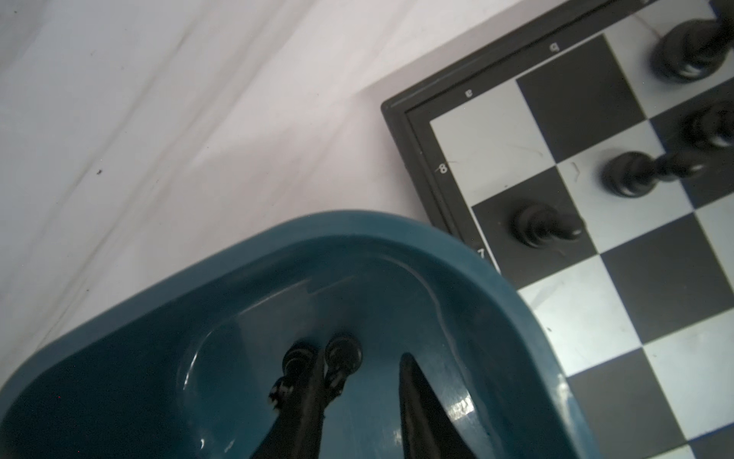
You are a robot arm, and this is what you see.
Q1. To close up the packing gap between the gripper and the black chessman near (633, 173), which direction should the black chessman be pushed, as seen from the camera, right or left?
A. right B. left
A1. B. left

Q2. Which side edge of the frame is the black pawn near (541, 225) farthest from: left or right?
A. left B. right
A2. A. left

